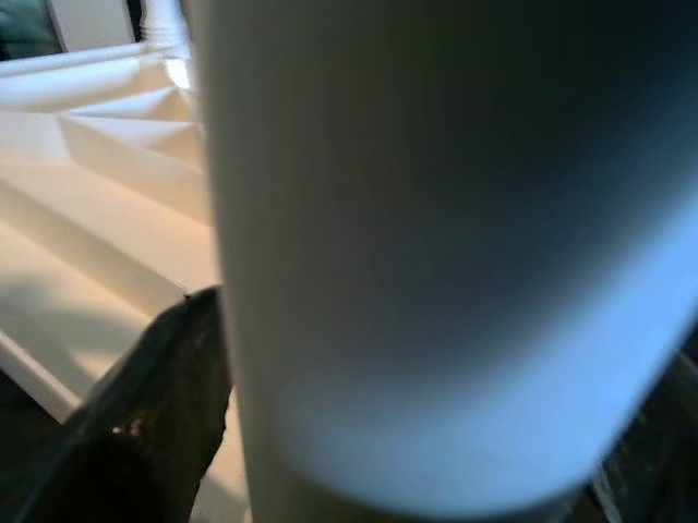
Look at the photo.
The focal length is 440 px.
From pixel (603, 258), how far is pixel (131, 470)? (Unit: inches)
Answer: 2.5 inches
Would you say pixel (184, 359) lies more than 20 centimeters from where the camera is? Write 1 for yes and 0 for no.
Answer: 0
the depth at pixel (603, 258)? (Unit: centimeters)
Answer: 4.8 centimeters
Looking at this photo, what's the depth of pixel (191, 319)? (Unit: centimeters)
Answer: 7.0 centimeters
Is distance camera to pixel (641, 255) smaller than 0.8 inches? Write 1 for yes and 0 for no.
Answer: 0
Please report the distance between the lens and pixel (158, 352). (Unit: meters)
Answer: 0.063 meters
